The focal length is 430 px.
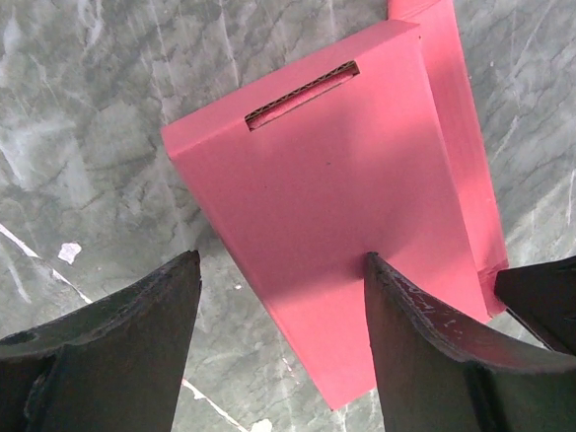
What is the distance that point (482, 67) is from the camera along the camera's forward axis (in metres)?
0.160

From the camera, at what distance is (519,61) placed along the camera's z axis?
16.4 cm

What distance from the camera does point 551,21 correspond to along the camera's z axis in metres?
0.160

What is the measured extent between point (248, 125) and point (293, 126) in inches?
0.49

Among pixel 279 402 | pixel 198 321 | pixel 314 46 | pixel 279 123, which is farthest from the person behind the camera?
pixel 279 402

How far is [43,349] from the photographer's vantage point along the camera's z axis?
2.75 inches

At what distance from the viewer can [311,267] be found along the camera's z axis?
0.141 metres

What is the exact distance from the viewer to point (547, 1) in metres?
0.156

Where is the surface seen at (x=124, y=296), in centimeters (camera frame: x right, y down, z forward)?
(-3.9, 1.9, 10.2)

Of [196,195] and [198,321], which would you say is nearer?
[196,195]

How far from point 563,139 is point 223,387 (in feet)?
0.615

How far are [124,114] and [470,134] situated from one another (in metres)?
0.122

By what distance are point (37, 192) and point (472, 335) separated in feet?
0.414

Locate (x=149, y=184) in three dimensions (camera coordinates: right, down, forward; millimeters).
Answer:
(-45, -10, 140)

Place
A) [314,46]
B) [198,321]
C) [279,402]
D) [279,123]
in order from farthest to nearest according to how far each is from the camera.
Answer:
[279,402] > [198,321] > [314,46] > [279,123]

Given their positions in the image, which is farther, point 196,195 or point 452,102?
point 452,102

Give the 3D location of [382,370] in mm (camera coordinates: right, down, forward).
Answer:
(26, 42, 116)

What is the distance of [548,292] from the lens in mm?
163

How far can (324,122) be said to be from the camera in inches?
4.75

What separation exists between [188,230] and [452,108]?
10.4cm

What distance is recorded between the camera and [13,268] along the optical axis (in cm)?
13.8

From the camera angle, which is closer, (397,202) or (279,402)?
(397,202)

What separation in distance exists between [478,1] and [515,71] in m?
0.034
